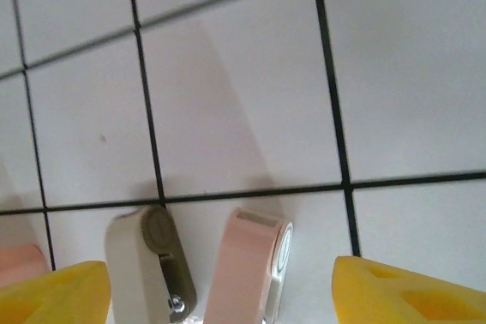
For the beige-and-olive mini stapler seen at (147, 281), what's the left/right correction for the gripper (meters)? Left: 0.033 m
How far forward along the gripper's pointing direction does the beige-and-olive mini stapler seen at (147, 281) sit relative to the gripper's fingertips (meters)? Approx. 0.050 m
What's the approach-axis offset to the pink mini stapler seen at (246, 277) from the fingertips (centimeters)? Approx. 3.3 cm
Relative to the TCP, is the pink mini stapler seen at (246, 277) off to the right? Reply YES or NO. YES
